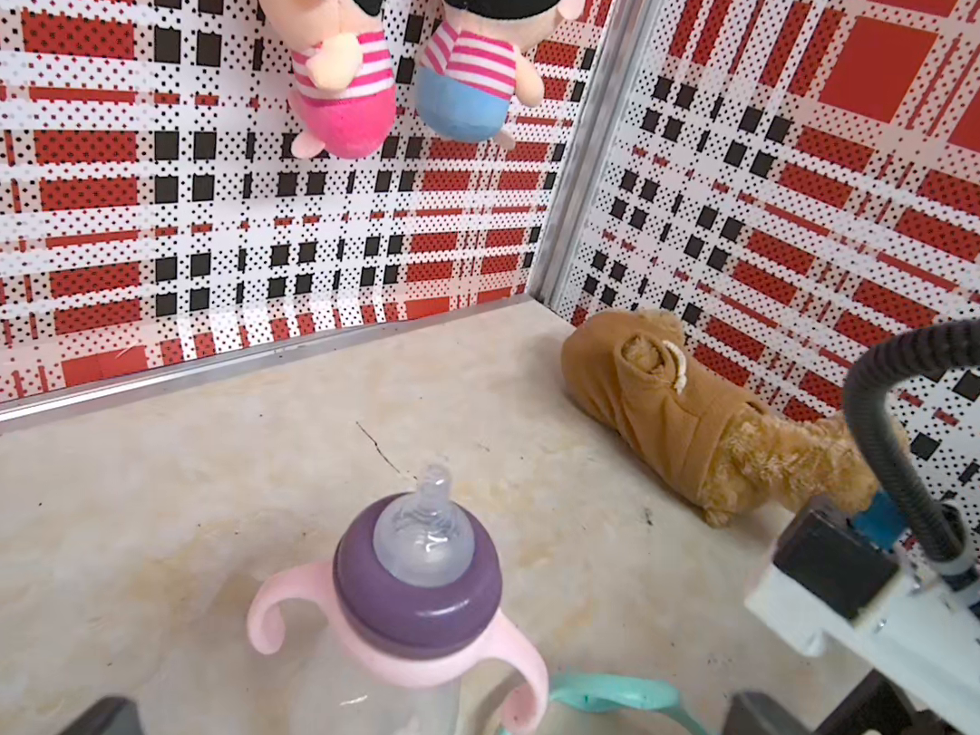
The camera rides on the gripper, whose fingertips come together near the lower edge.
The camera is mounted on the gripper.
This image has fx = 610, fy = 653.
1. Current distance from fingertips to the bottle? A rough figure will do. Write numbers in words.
Twelve centimetres.
